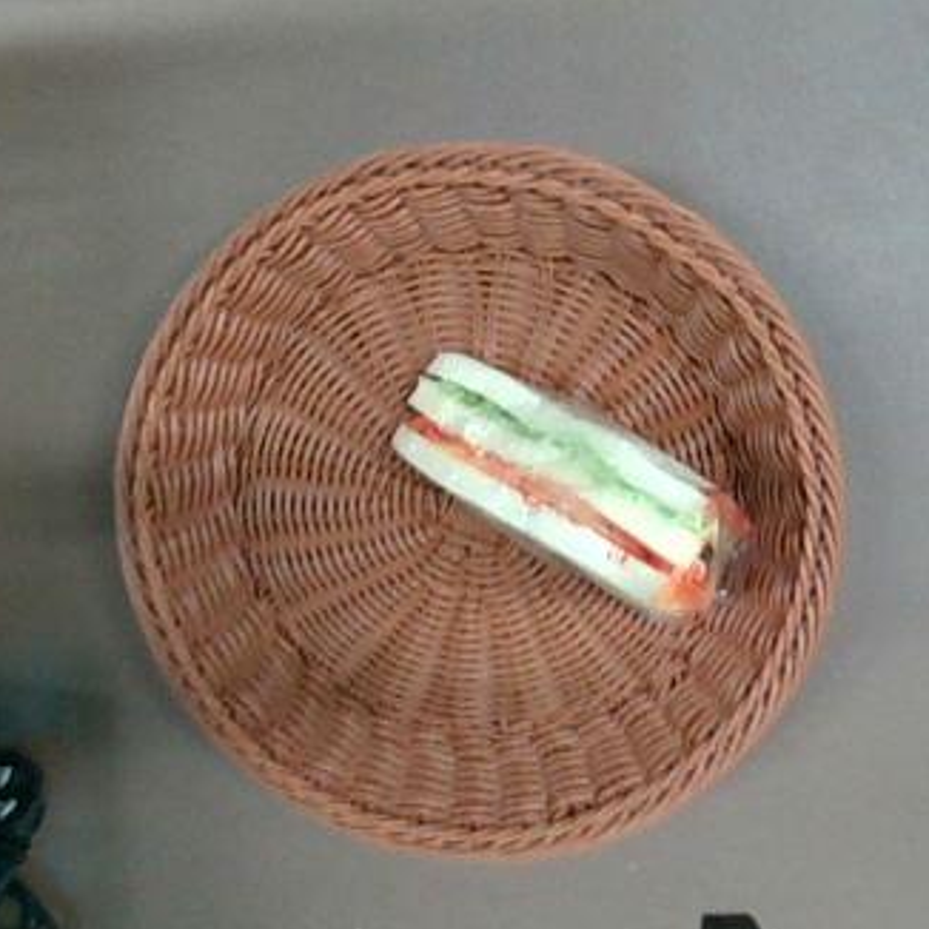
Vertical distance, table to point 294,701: 30 millimetres
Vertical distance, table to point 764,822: 0 millimetres
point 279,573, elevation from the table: 17 millimetres
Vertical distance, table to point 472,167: 57 millimetres
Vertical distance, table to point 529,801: 42 millimetres
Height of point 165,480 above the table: 44 millimetres
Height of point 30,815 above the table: 18 millimetres
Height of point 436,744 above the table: 18 millimetres
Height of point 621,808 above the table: 57 millimetres
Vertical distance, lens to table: 492 millimetres
